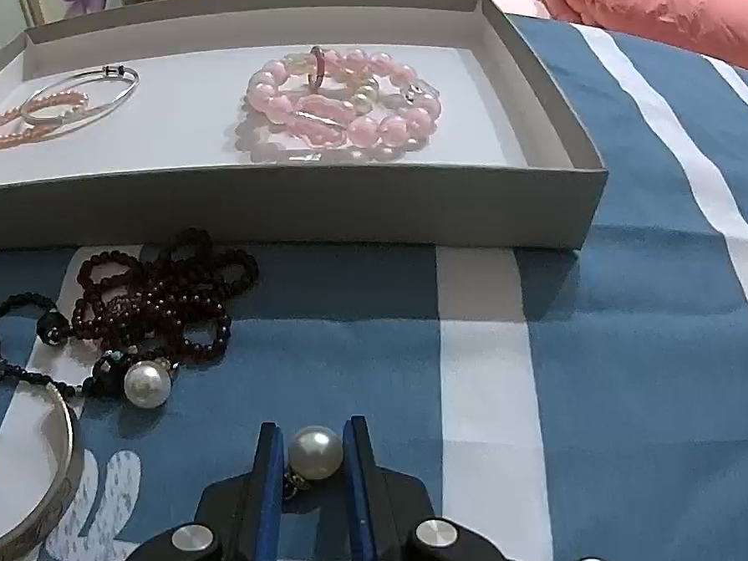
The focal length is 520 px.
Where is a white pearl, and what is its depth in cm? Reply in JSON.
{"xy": [316, 450], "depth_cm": 12.0}
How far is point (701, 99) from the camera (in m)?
0.256
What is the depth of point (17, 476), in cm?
12.7
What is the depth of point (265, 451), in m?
0.106
